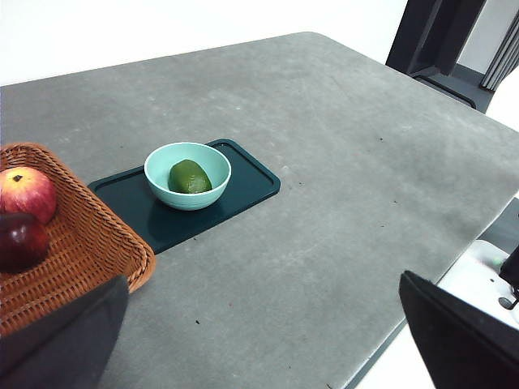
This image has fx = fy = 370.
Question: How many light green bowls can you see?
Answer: I can see one light green bowl.

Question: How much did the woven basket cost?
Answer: I can't tell what the basket cost just by looking at it.

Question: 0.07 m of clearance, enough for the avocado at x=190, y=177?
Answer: Yes.

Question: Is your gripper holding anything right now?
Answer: No, my gripper isn't holding or touching anything.

